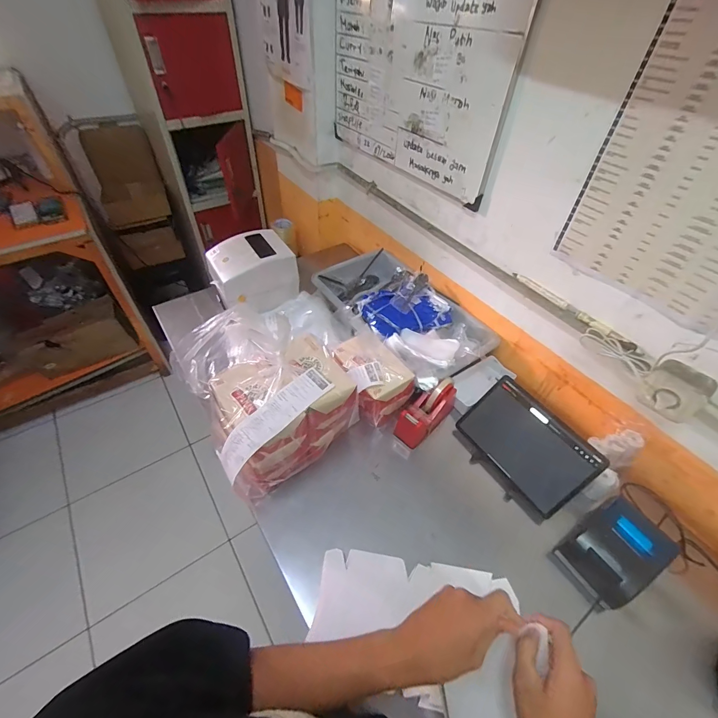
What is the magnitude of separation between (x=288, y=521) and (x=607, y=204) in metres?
0.823

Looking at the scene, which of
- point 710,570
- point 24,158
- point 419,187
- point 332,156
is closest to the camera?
point 710,570

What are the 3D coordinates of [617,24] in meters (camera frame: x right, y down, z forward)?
(0.359, -0.465, 0.494)

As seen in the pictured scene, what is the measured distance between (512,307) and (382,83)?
0.630 metres

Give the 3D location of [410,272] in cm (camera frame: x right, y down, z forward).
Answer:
(15.3, -25.5, 104.6)

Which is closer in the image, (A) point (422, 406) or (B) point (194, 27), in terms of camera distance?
(A) point (422, 406)

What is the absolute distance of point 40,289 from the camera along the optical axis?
58.01 inches

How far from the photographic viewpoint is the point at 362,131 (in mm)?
991

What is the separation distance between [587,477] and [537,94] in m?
0.694

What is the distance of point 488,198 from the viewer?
766 millimetres

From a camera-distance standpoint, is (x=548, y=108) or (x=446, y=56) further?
(x=446, y=56)

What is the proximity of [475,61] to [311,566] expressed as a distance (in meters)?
1.030

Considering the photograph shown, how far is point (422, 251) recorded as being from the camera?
1.019m

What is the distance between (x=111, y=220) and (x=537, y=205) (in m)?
1.971

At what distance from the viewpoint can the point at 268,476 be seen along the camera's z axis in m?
0.678

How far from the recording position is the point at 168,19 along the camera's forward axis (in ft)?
3.741

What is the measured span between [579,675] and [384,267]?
1.001 m

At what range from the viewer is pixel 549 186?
66.0 centimetres

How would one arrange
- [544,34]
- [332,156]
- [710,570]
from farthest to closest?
1. [332,156]
2. [710,570]
3. [544,34]

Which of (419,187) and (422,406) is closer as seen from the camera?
(422,406)

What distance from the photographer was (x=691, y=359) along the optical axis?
1.920 feet

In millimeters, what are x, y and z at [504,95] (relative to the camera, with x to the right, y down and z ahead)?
(266, -483, 649)

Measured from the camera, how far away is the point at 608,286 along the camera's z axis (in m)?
0.643
